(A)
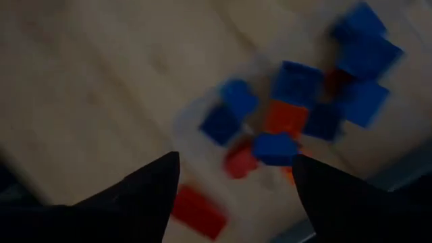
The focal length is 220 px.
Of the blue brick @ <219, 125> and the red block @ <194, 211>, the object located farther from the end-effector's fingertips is the red block.
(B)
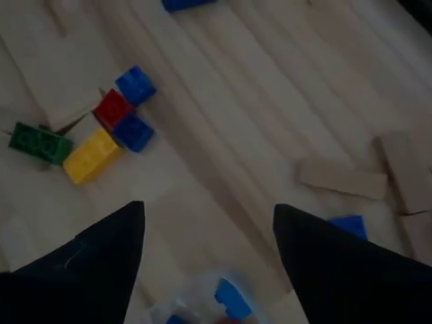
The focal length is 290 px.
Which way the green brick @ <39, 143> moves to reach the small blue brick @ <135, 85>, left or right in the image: right.
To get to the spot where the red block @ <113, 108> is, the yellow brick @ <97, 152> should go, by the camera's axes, 18mm to the right, 49mm up and 0mm back.
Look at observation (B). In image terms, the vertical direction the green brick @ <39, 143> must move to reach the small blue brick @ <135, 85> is up.
